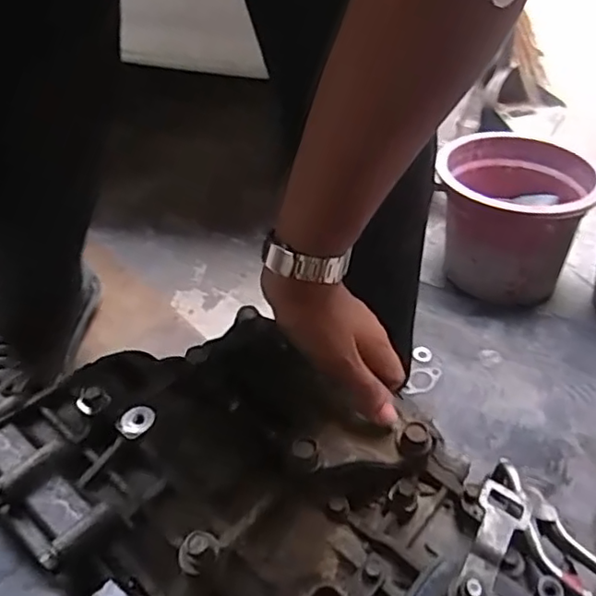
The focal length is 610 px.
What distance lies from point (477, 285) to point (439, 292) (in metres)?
0.071

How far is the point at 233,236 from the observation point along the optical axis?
1.179 meters

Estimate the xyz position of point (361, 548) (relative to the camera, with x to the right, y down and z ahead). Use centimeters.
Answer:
(4.1, 15.8, 39.3)

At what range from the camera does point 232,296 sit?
1.100 meters

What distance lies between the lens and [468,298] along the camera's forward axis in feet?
3.391

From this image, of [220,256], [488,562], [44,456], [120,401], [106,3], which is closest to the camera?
[488,562]

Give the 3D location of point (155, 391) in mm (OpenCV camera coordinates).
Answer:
(-102, 67, 458)

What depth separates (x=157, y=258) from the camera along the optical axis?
118.2 cm

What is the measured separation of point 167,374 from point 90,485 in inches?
3.80

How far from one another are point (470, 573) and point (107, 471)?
0.230 m

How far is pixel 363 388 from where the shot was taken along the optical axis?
0.424 metres

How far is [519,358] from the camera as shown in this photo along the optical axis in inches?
36.47

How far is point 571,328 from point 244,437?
2.372 feet

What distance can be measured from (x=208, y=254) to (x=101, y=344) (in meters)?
0.288

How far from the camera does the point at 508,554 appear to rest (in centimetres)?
34.7

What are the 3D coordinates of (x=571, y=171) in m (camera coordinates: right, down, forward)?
(0.458, -0.213, 0.966)

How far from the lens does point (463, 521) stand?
40.4 centimetres

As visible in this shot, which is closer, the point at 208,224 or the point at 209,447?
the point at 209,447

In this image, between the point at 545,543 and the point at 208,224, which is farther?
the point at 208,224

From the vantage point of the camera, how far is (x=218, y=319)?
3.542ft

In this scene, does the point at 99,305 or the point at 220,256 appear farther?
the point at 220,256

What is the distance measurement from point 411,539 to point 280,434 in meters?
0.109

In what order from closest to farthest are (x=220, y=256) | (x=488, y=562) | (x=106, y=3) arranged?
(x=488, y=562) < (x=106, y=3) < (x=220, y=256)
